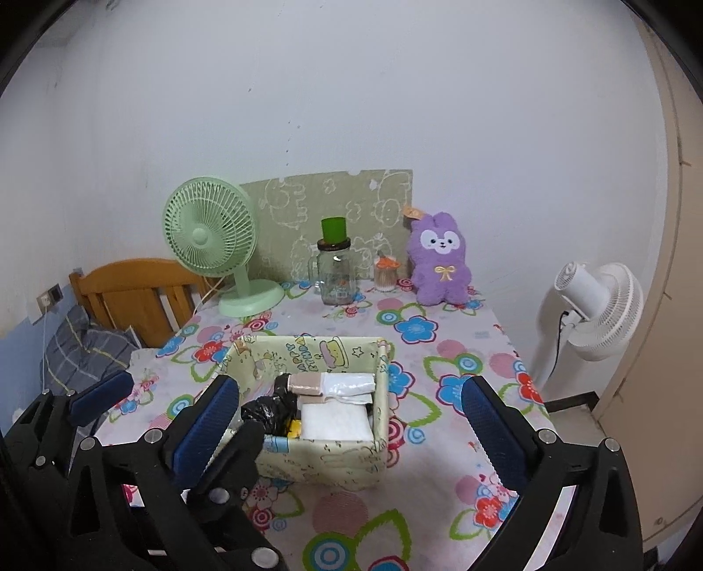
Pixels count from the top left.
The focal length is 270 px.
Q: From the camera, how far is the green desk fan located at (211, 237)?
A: approx. 460 mm
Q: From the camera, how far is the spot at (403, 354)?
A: approx. 444 mm
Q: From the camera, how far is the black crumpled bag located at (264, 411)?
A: approx. 261 mm
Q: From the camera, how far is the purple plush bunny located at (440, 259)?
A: approx. 558 mm
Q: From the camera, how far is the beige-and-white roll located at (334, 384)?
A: approx. 275 mm
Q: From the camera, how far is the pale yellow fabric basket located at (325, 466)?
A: approx. 215 mm
